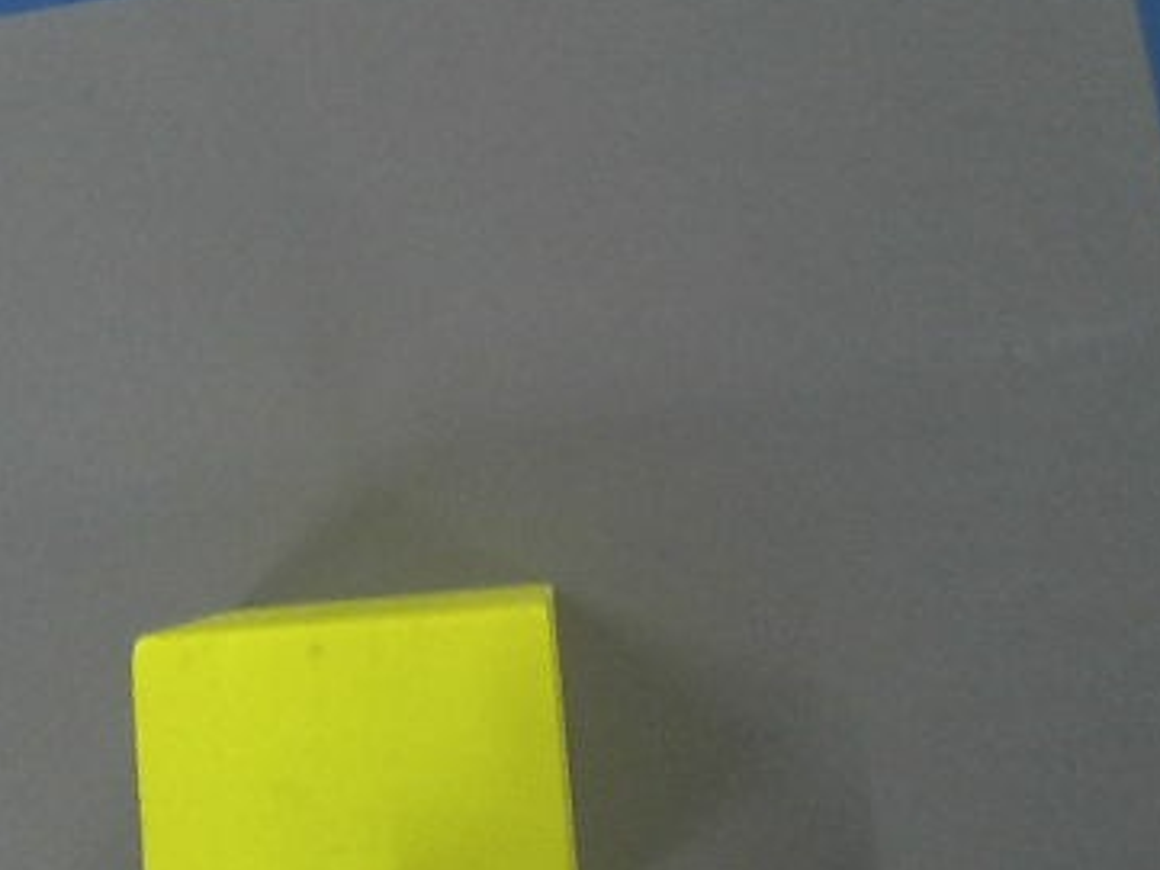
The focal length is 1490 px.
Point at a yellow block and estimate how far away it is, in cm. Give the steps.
Position in the image: (358, 836)
Edges: (146, 850), (569, 823)
Apparent span = sqrt((569 - 146)^2 + (850 - 823)^2) = 424 px
Real span ≈ 5.0 cm
Distance = focal length * real span / apparent span = 1490 * 5.0 / 424 = 17.6 cm
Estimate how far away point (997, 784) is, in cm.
22.0
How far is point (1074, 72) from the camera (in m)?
0.228
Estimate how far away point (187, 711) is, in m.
0.176
